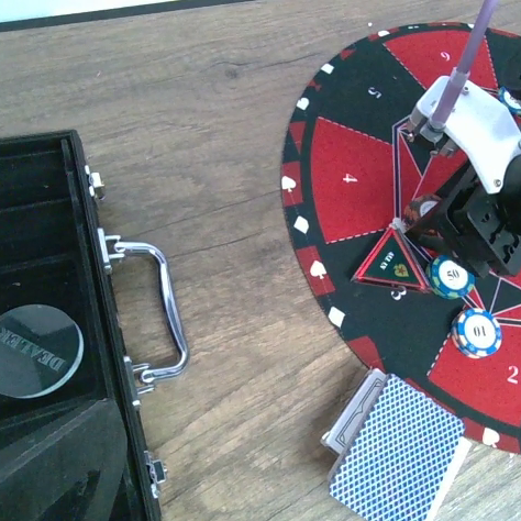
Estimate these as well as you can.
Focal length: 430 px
If a curtain were drawn across the photo starting from the left edge, would the round dealer button located at [28, 350] be hidden before the centre is?
Yes

In a left-right mirrored copy of the photo, which side of the round dealer button located at [28, 350] is the card deck on, left or right?
Left

Measuring distance in pixels from the image's bottom edge, which of the card deck or the round dealer button located at [28, 350] is farther?
The round dealer button

Suppose a check flags an error unless the card deck sits right of the gripper from the camera's view. Would the check pass?
Yes

